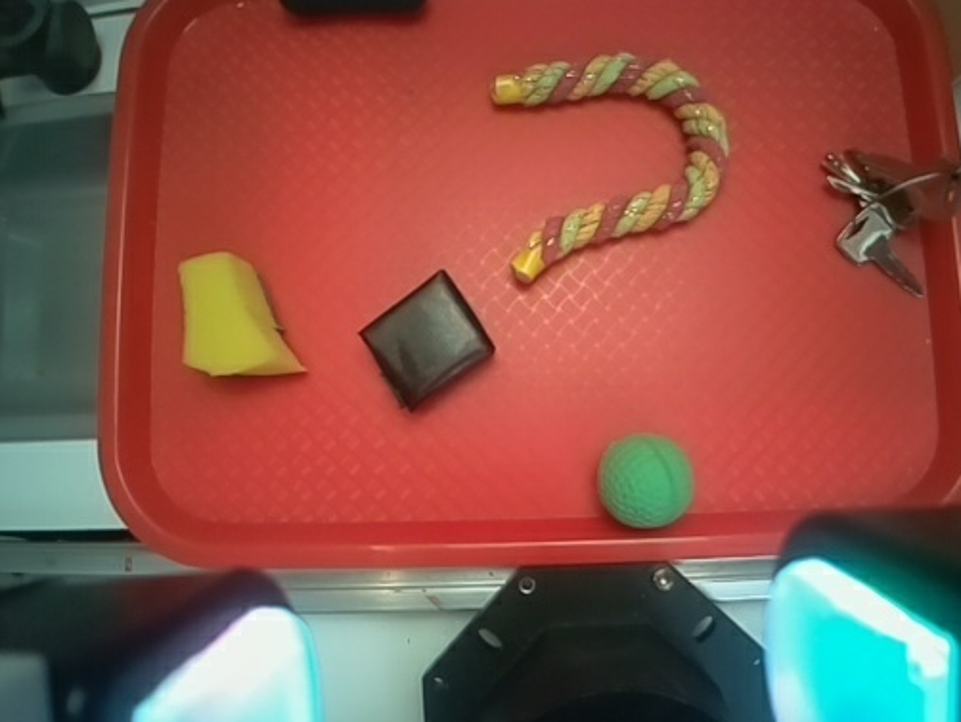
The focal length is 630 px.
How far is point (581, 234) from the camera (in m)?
0.288
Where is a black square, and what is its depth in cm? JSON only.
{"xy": [427, 336], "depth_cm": 28.1}
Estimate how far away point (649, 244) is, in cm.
30.1
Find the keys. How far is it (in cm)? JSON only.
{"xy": [887, 215], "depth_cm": 29.7}
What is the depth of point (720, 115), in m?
0.294
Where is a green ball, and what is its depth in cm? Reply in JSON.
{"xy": [648, 479], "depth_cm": 25.2}
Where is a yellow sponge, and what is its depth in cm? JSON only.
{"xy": [232, 316], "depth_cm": 27.2}
